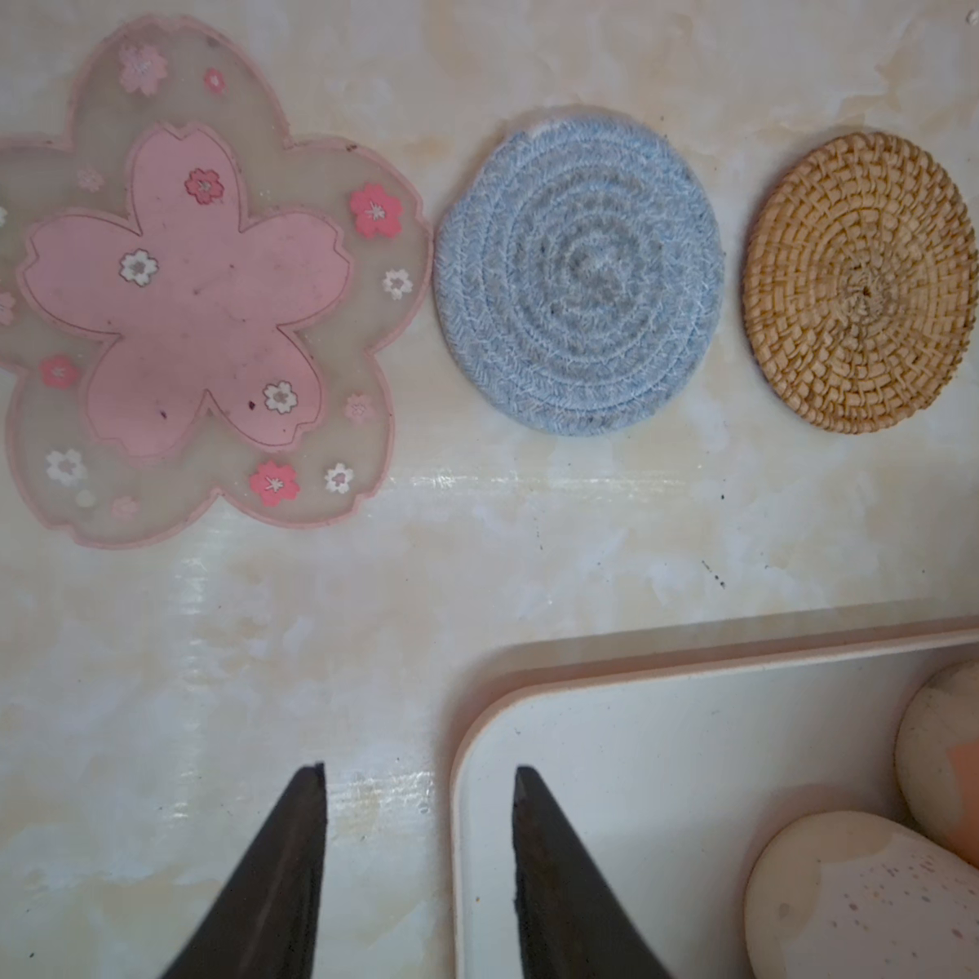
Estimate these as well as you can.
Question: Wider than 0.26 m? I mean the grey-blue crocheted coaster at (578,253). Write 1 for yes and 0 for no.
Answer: 0

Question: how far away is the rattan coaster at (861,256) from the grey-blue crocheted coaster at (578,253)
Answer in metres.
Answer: 0.119 m.

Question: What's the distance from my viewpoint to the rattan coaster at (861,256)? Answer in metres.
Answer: 0.214 m.

